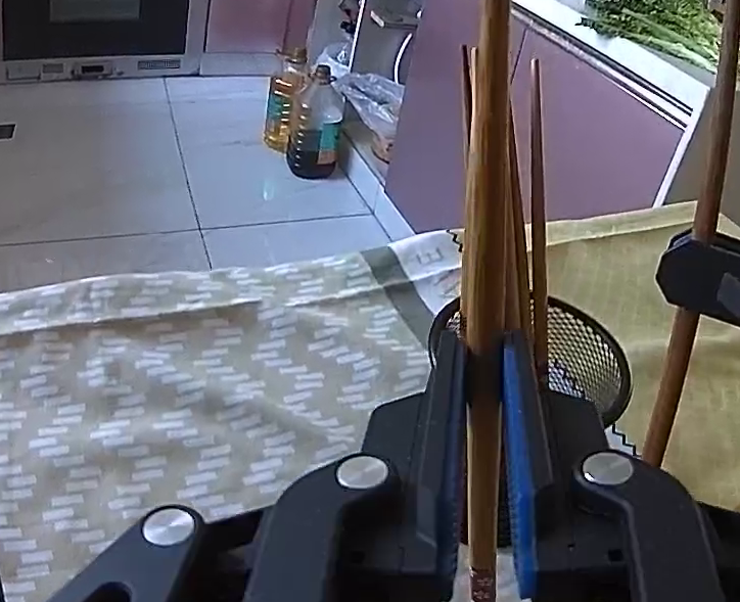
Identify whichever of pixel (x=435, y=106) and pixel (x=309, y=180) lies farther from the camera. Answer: pixel (x=309, y=180)
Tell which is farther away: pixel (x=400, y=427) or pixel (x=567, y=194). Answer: pixel (x=567, y=194)
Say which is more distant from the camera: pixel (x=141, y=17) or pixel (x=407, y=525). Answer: pixel (x=141, y=17)
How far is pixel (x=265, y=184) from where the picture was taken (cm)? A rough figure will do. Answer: 186
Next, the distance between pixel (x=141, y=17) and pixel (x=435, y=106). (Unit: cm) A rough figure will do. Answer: 138
